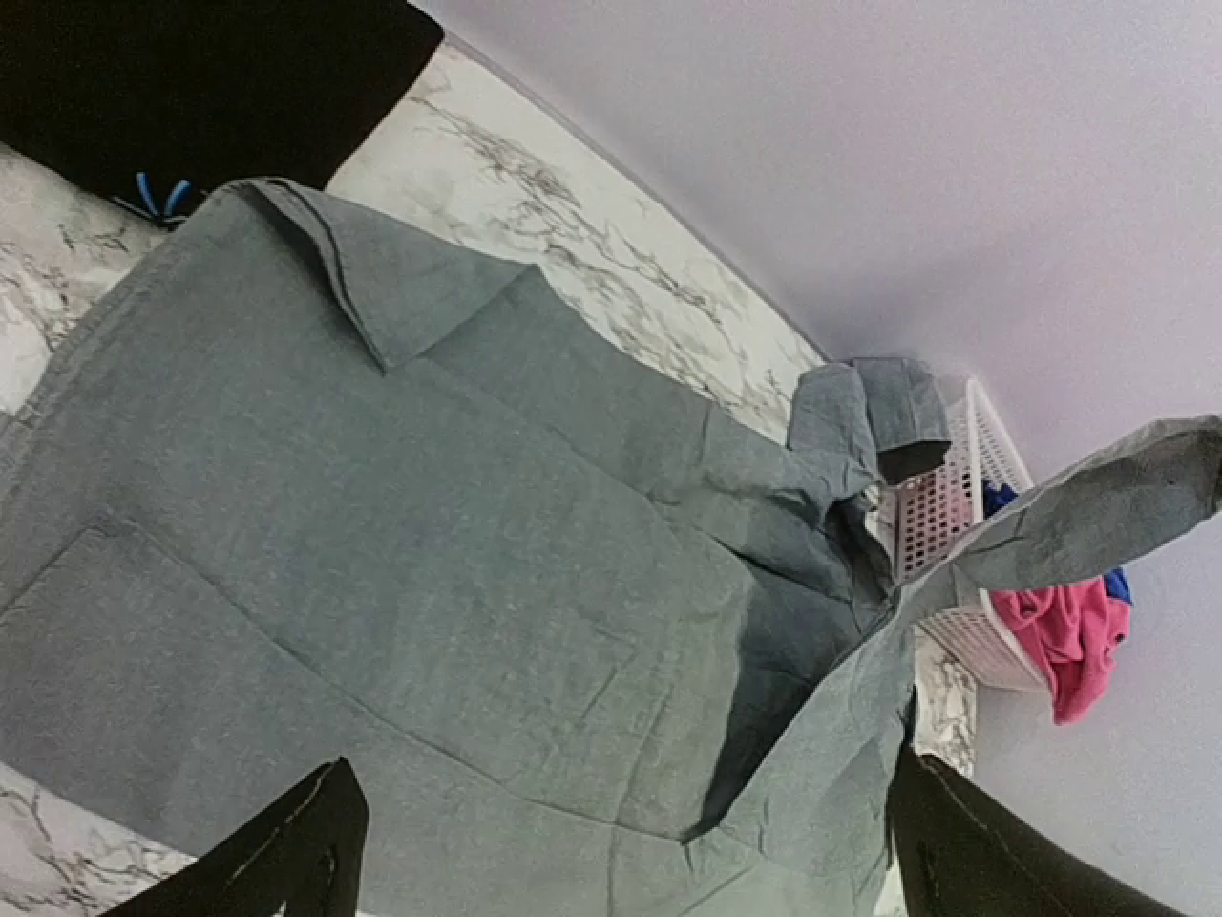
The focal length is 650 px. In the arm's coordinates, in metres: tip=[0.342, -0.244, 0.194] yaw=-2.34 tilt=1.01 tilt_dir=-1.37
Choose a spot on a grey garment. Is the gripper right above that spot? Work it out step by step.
Grey garment: pixel (340, 497)
Where the gripper would land: (318, 726)
Error right in the image: about 0.003 m
Error up in the image: about 0.096 m
Image right, in the arm's axes = (cos(yaw), sin(yaw)) = (cos(-2.34), sin(-2.34)) = (-0.696, -0.718)
Image up, in the arm's axes = (-sin(yaw), cos(yaw)) = (0.718, -0.696)
Move = error right * image right + error up * image up = 0.003 * (-0.696, -0.718) + 0.096 * (0.718, -0.696) = (0.067, -0.069) m
New position = tip + move = (0.342, -0.244) + (0.067, -0.069) = (0.409, -0.313) m
Length of the move = sqrt(0.067^2 + (-0.069)^2) = 0.096 m
Lined up (within 0.02 m)? 0.096 >= 0.02, so no
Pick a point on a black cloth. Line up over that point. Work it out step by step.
Black cloth: pixel (149, 100)
Where the gripper would land: (318, 726)
Error right in the image: about -0.139 m
Error up in the image: about 0.244 m
Image right, in the arm's axes = (cos(yaw), sin(yaw)) = (cos(-2.34), sin(-2.34)) = (-0.696, -0.718)
Image up, in the arm's axes = (-sin(yaw), cos(yaw)) = (0.718, -0.696)
Move = error right * image right + error up * image up = -0.139 * (-0.696, -0.718) + 0.244 * (0.718, -0.696) = (0.272, -0.070) m
New position = tip + move = (0.342, -0.244) + (0.272, -0.070) = (0.614, -0.314) m
Length of the move = sqrt(0.272^2 + (-0.070)^2) = 0.281 m
Lined up to begin with (within 0.02 m)? 0.281 >= 0.02, so no
